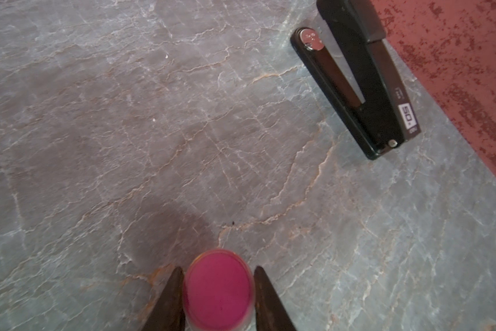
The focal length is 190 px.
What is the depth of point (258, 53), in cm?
20.0
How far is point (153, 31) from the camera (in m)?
0.180
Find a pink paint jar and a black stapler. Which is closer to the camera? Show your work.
Pink paint jar: at (218, 282), depth ≈ 8.2 cm
Black stapler: at (382, 124), depth ≈ 16.8 cm
Compare the depths: 8.2 < 16.8
Answer: pink paint jar
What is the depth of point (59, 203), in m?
0.119
